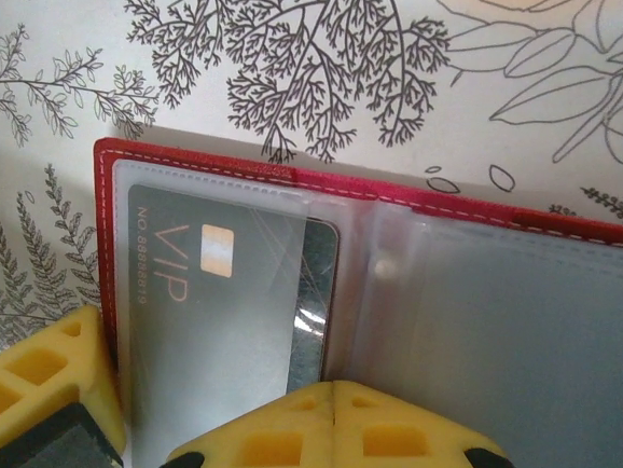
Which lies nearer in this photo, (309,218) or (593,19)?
(593,19)

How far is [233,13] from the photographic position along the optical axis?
0.305ft

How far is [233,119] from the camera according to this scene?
0.097 metres

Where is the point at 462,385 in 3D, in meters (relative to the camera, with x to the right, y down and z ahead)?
(0.030, 0.030, 0.081)

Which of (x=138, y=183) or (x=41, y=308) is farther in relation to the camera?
(x=41, y=308)

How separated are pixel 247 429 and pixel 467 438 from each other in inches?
1.41

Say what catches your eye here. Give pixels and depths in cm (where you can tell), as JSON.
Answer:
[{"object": "clear sleeve", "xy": [238, 231]}, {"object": "card holder", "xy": [195, 164], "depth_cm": 9.8}]

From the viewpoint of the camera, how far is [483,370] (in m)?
0.079

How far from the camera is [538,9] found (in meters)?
0.067

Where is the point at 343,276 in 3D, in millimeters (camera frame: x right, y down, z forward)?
(7, 9, 88)

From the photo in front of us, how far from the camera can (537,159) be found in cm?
7.0

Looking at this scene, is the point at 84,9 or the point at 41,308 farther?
the point at 41,308

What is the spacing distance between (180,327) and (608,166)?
0.098 m

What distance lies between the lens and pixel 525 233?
7.1 cm

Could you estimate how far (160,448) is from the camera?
12.0 cm

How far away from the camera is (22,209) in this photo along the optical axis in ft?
0.464

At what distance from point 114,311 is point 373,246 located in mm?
77

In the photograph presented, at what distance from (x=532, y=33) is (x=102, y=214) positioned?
105 mm
